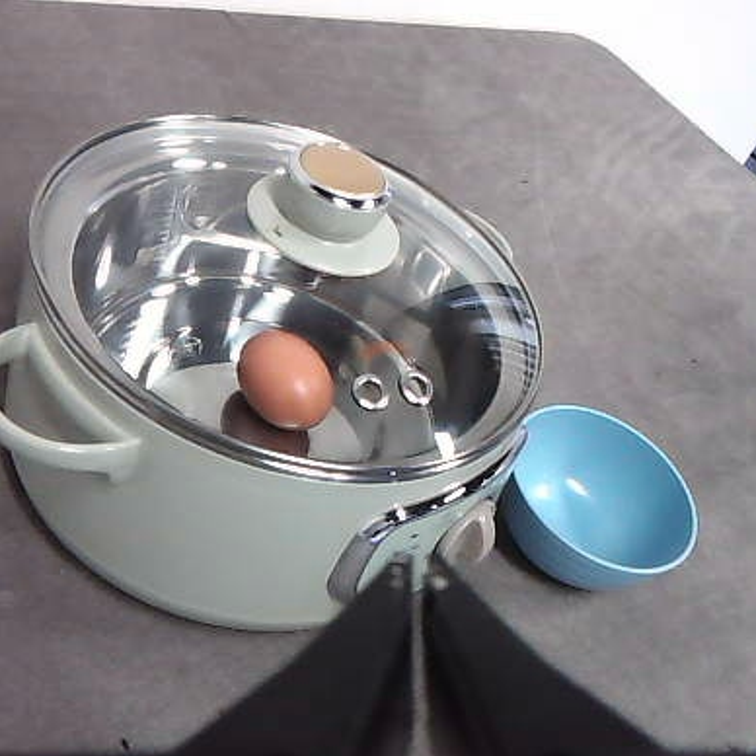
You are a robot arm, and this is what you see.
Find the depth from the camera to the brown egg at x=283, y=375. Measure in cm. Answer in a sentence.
The camera sees the brown egg at x=283, y=375 at a depth of 43.8 cm.
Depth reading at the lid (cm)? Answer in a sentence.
By my estimate, the lid is 46.3 cm from the camera.
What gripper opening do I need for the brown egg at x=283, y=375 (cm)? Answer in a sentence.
The brown egg at x=283, y=375 has a width of 5.4 cm.
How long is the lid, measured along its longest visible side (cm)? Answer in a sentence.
The span of the lid along its longest direction is 23.5 cm.
